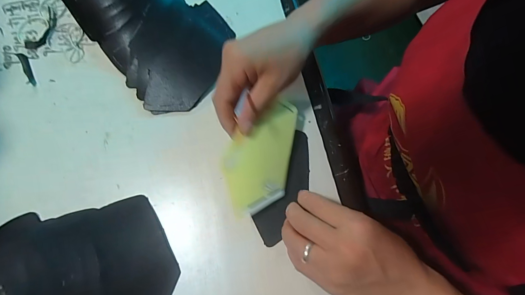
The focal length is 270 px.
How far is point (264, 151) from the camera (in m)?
0.28
